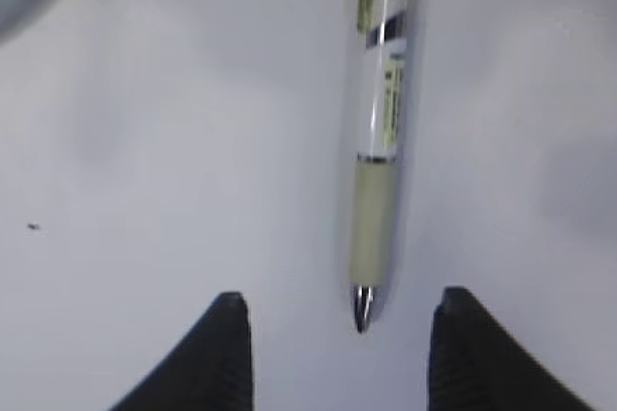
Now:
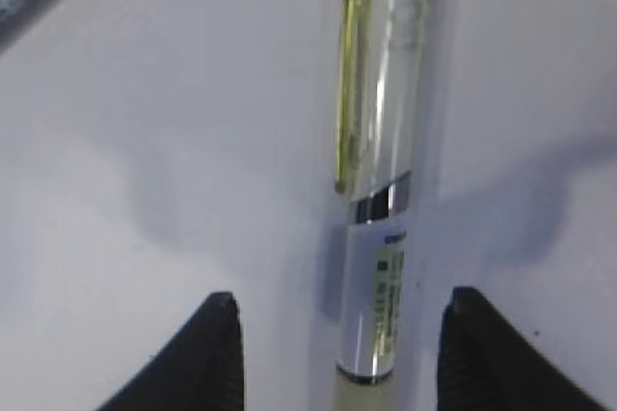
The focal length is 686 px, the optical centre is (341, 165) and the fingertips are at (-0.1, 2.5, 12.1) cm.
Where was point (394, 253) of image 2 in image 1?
[396, 67]
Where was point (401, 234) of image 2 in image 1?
[401, 54]
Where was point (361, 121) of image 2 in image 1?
out of view
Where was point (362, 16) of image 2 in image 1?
out of view
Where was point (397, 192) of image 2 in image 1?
[399, 24]
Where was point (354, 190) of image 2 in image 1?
[370, 25]
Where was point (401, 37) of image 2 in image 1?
out of view
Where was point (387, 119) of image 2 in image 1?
out of view
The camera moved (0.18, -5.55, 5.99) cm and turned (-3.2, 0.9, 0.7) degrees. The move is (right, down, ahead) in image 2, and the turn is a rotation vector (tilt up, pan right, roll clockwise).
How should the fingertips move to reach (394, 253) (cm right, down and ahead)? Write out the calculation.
Match in image 1: (396, 67)
Lens distortion: small
With the camera's turn undone = (396, 67) rotated by (3.2, -0.9, -0.7) degrees = (384, 27)
Disparity in y = 27 − 253 = -226 px
Pixels from centre = 27 − 165 = -138 px
Depth = (focal length × move down − pixels from centre × move ahead) ÷ disparity = (686 × (-5.55) − (-138) × 5.99) ÷ (-226) = (-3807.3 − (-826.62)) ÷ (-226) = -2980.68 ÷ (-226) = 13.2 cm
Right of the camera = (x − centre x) × depth ÷ focal length = (394 − 341) × 13.2 ÷ 686 = 1.0 cm
Down from the camera = (y − centre y) × depth ÷ focal length = (253 − 165) × 13.2 ÷ 686 = 1.7 cm
Offset = (right, down, depth) − fingertips = (1.0, 1.7, 13.2) − (-0.1, 2.5, 12.1) = (1.1, -0.8, 1.1) cm
Between the fingers? maybe
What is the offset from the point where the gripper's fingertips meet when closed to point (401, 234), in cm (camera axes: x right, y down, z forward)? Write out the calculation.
Match in image 1: (401, 54)
Lens distortion: small
With the camera's turn undone = (401, 54) rotated by (3.2, -0.9, -0.7) degrees = (389, 14)
Disparity in y = 14 − 234 = -220 px
Pixels from centre = 14 − 165 = -151 px
Depth = (focal length × move down − pixels from centre × move ahead) ÷ disparity = (686 × (-5.55) − (-151) × 5.99) ÷ (-220) = (-3807.3 − (-904.49)) ÷ (-220) = -2902.81 ÷ (-220) = 13.2 cm
Right of the camera = (x − centre x) × depth ÷ focal length = (401 − 341) × 13.2 ÷ 686 = 1.2 cm
Down from the camera = (y − centre y) × depth ÷ focal length = (234 − 165) × 13.2 ÷ 686 = 1.3 cm
Offset = (right, down, depth) − fingertips = (1.2, 1.3, 13.2) − (-0.1, 2.5, 12.1) = (1.3, -1.2, 1.1) cm
Between the fingers? maybe
